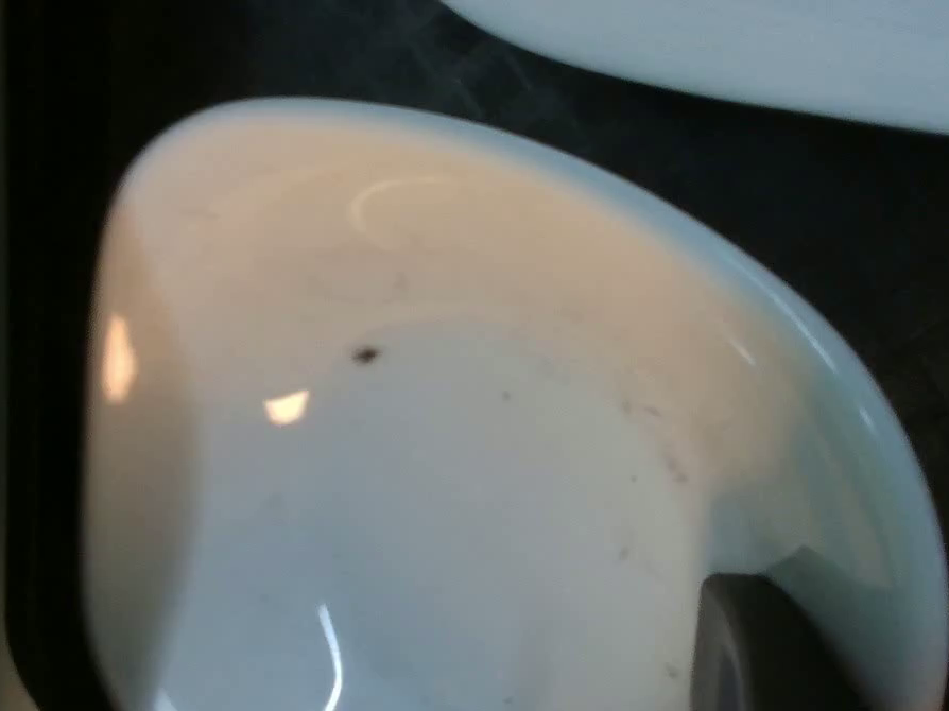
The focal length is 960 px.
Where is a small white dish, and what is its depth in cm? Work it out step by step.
Location: (434, 500)
Edges: (87, 431), (901, 431)
Size in pixels = 901 - 87 = 814 px
True size: about 11.8 cm
Depth = focal length * true size / size in pixels = 960 * 11.8 / 814 = 13.9 cm
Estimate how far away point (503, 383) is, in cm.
13.9
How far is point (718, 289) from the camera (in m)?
0.120
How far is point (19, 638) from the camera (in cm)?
17.1
